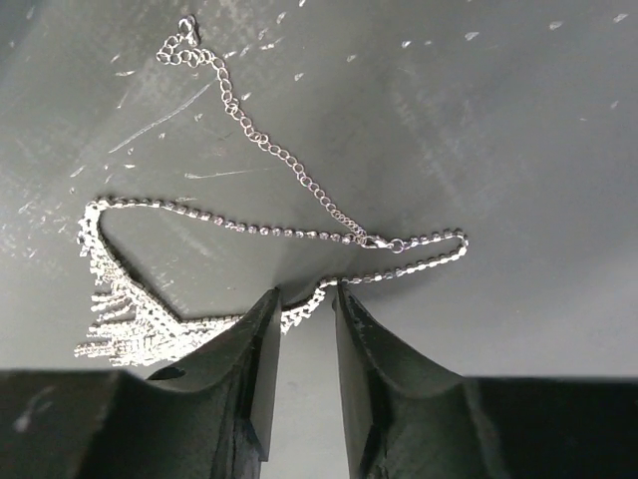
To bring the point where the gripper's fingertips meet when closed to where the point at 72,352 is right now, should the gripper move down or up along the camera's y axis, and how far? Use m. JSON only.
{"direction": "down", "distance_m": 0.028}

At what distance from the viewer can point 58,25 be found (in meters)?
0.100

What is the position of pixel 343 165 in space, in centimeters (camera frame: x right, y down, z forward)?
(0.8, -2.4, 12.0)

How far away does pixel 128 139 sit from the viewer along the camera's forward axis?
4.59 inches

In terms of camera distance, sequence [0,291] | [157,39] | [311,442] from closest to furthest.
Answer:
[157,39] < [0,291] < [311,442]

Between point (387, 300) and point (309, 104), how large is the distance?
7.9 cm

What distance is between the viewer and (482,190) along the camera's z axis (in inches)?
4.90

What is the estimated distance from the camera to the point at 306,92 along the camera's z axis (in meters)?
0.109

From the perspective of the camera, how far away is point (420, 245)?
136 mm

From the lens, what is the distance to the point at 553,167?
0.119 metres

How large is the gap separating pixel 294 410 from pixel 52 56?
17.0 centimetres

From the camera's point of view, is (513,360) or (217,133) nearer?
(217,133)

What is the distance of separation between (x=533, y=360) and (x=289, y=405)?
0.372 feet

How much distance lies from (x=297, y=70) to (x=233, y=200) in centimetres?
4.5

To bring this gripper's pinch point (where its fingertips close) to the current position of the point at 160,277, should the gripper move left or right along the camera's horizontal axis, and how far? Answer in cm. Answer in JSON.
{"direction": "left", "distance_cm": 5.5}

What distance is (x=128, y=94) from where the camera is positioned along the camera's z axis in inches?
4.30

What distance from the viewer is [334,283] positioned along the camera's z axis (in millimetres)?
146

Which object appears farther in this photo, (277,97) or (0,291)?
(0,291)

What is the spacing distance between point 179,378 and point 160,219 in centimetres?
7.7

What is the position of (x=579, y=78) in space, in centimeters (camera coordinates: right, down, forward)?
(7.1, -4.5, 10.5)

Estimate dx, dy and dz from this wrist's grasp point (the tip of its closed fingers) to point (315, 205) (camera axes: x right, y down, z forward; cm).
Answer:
(0.3, -3.2, -2.1)

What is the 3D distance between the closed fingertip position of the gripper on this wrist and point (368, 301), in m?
0.023

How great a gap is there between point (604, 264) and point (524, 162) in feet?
0.184

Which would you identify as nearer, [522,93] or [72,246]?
[522,93]

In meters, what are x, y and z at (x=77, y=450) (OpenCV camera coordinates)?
(-0.018, 0.016, 0.029)

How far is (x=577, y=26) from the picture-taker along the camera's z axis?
9.9 cm

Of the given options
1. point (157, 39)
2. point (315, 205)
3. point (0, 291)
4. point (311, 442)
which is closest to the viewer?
point (157, 39)
